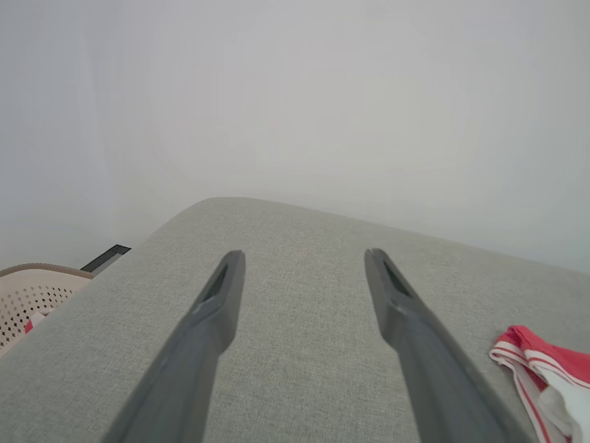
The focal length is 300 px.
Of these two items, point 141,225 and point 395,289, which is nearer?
point 395,289

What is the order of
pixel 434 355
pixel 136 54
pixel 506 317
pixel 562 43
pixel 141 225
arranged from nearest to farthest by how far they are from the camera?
pixel 434 355 < pixel 506 317 < pixel 562 43 < pixel 136 54 < pixel 141 225

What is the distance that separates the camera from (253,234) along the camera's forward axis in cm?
42.0

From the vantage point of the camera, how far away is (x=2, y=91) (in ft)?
1.64

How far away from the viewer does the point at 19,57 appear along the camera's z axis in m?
0.51

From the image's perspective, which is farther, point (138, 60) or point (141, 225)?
point (141, 225)

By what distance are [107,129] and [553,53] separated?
85.0 centimetres

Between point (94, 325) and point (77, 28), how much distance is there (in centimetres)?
61.0

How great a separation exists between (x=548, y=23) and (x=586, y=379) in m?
0.48

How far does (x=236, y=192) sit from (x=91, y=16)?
439 mm

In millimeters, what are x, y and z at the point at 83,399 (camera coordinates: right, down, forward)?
(-151, 128, 217)

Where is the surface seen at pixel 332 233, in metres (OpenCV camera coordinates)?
(0.056, 0.017, 0.438)

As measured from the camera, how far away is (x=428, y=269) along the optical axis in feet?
1.22

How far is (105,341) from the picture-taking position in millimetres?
258

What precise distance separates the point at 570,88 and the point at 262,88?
1.651ft

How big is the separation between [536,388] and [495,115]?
1.351 feet

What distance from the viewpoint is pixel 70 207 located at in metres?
0.69

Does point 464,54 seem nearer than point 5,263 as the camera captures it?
Yes

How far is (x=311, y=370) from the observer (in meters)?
0.24

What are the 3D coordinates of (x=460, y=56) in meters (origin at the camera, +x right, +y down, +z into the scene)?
(0.261, -0.260, 0.445)

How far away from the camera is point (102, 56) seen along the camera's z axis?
593mm

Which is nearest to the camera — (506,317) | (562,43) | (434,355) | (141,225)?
(434,355)

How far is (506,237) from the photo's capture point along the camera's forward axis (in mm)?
548
